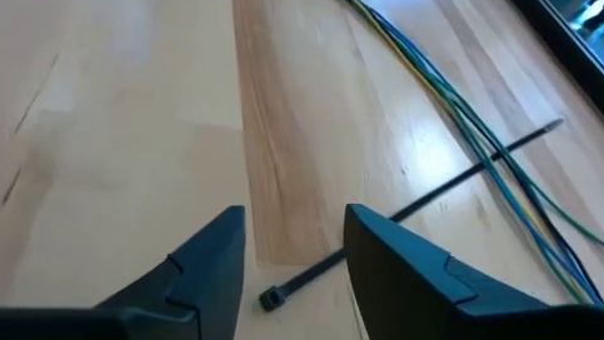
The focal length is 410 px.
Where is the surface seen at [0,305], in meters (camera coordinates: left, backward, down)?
(0.102, -0.130, 0.046)

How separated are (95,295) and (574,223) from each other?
284mm

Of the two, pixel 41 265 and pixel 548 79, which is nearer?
pixel 41 265

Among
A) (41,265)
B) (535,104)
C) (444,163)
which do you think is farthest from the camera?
(535,104)

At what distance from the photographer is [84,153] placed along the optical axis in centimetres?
16.9

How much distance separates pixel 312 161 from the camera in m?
0.217

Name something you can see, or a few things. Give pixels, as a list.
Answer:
- black zip tie (452, 185)

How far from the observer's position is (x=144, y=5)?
0.764 feet

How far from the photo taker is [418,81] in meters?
0.298

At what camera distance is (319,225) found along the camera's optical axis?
19.8 cm

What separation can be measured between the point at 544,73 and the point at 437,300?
0.393 metres

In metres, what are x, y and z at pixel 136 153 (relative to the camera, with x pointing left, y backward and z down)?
(0.075, -0.179, -0.008)

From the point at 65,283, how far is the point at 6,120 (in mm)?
76

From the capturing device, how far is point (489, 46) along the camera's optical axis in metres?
0.374

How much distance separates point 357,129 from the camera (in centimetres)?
24.5

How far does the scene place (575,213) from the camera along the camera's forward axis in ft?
0.928

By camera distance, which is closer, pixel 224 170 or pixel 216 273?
pixel 216 273

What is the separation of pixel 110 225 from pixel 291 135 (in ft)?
0.341
